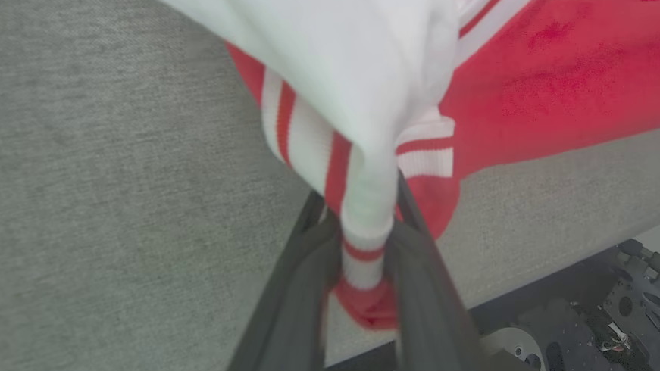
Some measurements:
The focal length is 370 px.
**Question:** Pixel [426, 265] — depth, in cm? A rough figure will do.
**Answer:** Approximately 7cm.

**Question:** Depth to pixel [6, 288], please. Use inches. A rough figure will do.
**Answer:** Approximately 5in.

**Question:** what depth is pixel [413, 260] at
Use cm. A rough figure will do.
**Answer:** Approximately 7cm.

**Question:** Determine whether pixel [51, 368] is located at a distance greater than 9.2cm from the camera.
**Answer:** Yes.

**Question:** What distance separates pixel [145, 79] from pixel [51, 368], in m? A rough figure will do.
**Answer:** Approximately 0.11m.

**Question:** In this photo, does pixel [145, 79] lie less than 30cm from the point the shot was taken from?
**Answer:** Yes.

